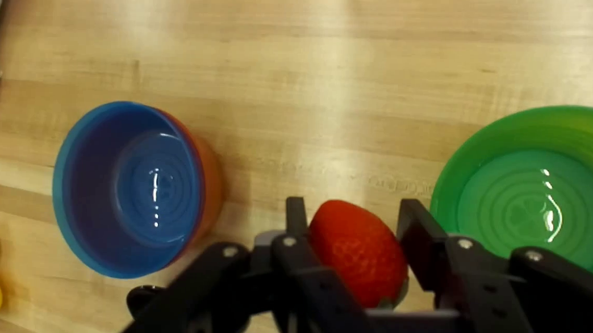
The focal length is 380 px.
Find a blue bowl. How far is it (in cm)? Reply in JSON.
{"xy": [161, 187], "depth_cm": 29.8}
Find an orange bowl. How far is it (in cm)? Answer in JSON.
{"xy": [211, 187], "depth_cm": 26.5}
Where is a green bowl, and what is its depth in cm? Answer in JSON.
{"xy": [525, 199], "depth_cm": 23.3}
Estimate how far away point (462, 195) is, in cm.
24.3
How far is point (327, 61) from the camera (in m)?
0.276
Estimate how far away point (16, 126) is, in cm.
37.2
